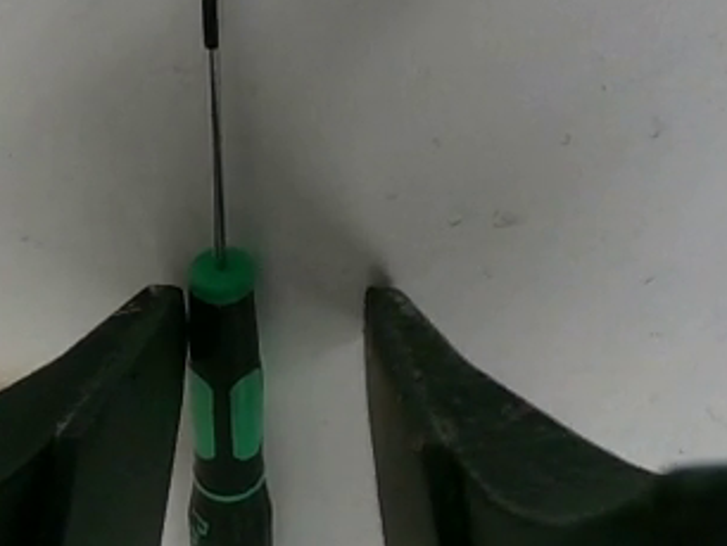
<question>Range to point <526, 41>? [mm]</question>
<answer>About 112 millimeters</answer>
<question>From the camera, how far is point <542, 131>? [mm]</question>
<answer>About 121 millimeters</answer>
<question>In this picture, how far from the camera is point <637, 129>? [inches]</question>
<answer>About 5 inches</answer>
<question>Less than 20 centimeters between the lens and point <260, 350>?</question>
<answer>Yes</answer>
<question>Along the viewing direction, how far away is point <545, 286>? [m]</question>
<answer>About 0.14 meters</answer>
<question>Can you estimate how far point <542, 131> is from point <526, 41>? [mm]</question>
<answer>About 14 millimeters</answer>
